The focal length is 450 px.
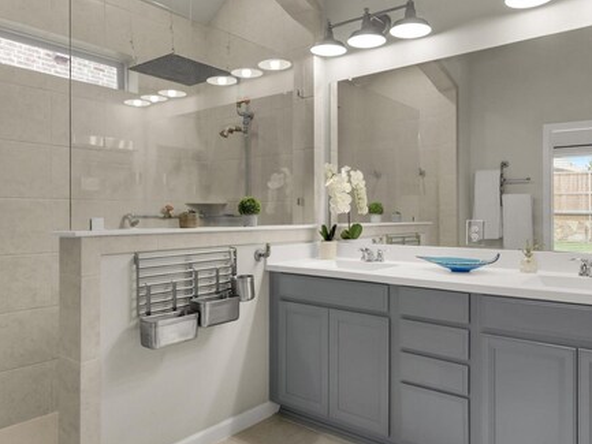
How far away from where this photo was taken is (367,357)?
7.70ft

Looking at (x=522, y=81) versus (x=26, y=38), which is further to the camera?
(x=26, y=38)

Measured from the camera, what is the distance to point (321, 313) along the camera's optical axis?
2556 mm

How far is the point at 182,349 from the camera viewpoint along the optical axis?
94.4 inches

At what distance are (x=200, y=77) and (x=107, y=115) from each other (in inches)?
26.2

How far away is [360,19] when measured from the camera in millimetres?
3035

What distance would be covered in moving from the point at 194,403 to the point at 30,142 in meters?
1.84

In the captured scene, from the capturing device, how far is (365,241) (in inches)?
121

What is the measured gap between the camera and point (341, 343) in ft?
8.08

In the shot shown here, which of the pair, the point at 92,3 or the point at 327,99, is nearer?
the point at 92,3

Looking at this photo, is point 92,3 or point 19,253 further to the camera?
point 19,253

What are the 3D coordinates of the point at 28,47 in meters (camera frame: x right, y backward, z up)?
(-1.61, -2.85, 1.06)

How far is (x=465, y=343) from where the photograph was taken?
1.98 meters

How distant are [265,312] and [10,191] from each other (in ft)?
5.47

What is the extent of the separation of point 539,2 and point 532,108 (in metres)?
0.53

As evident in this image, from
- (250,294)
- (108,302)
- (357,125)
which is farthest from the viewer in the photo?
(357,125)

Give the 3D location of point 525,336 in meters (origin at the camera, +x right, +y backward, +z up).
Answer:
(0.95, -1.81, -0.47)

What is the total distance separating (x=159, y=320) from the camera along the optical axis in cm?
215

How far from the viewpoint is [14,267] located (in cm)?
284

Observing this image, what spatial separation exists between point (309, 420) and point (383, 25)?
98.7 inches

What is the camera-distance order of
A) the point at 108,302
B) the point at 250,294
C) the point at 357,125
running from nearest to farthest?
the point at 108,302 → the point at 250,294 → the point at 357,125

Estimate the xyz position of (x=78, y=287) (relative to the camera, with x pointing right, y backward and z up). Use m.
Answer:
(-0.92, -2.00, -0.28)

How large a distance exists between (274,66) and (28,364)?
8.07 ft
